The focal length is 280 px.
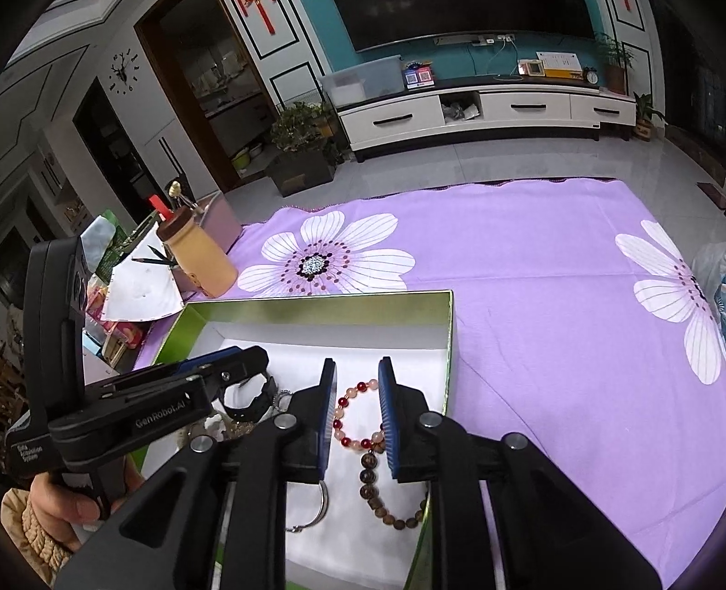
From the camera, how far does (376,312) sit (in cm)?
20.7

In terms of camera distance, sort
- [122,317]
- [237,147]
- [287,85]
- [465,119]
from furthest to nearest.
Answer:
[237,147] → [287,85] → [465,119] → [122,317]

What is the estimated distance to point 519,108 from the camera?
119.8 cm

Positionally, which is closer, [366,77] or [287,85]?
[366,77]

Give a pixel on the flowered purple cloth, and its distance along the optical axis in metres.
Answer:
(547,280), 0.234 metres

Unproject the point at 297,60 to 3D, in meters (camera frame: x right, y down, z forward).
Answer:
(-0.438, -1.596, 1.398)

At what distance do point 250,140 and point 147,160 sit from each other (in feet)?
4.257

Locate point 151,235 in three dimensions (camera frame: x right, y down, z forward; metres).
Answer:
(-0.398, -0.113, 0.417)

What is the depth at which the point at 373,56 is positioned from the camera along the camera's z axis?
135.7 centimetres

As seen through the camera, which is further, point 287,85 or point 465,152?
point 287,85

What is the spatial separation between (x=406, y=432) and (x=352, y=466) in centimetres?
13.7

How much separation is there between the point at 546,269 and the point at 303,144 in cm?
182.8

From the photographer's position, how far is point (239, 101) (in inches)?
102.76

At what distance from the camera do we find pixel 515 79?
1112mm

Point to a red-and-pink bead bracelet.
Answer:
(357, 419)

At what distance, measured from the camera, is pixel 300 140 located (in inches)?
65.95

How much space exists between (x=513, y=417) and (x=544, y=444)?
0.034m

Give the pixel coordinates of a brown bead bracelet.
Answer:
[380, 492]

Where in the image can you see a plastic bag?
(713, 272)

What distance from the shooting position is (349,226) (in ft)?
1.319

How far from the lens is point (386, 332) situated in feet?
0.733
